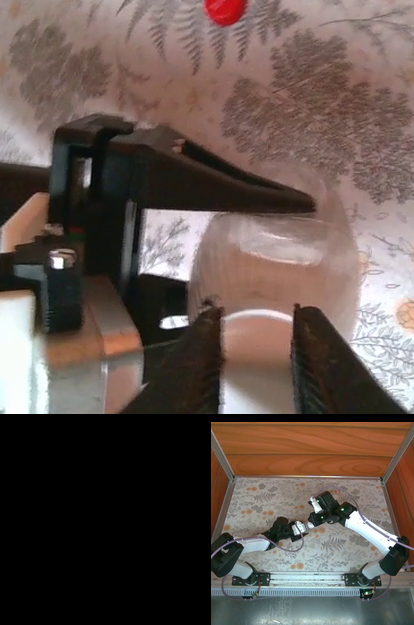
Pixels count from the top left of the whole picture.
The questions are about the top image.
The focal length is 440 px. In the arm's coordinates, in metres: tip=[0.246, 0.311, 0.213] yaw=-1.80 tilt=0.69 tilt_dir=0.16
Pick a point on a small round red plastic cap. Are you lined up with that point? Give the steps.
Small round red plastic cap: pixel (224, 3)
Going straight down, the gripper lands at: (352, 279)
Gap right in the image ~ -0.081 m
Gap up in the image ~ 0.201 m
Image right, in the arm's axes = (cos(yaw), sin(yaw)) = (cos(-1.80), sin(-1.80)) = (-0.227, -0.974)
Image up, in the arm's axes = (-sin(yaw), cos(yaw)) = (0.974, -0.227)
Move = gap right * image right + gap up * image up = -0.081 * (-0.227, -0.974) + 0.201 * (0.974, -0.227) = (0.214, 0.033) m
New position = tip + move = (0.246, 0.311) + (0.214, 0.033) = (0.460, 0.344) m
Length of the move = sqrt(0.214**2 + 0.033**2) = 0.217 m
Lined up (within 0.02 m)? 0.217 >= 0.02, so no
